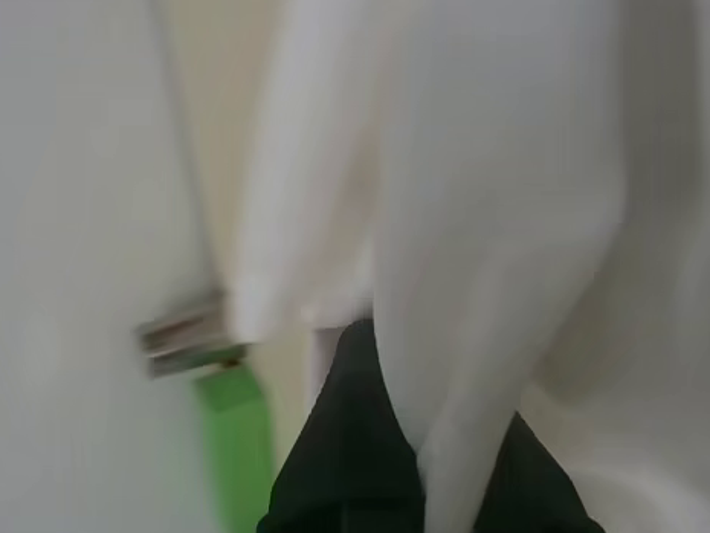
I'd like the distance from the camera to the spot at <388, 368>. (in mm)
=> 71 mm
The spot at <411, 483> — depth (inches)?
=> 2.3 in
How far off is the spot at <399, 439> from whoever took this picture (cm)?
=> 6.1 cm
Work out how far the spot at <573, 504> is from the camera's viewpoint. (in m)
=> 0.060 m
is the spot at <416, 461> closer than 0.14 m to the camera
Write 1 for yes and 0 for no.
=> 1
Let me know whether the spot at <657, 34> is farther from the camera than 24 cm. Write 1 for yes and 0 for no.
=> 0
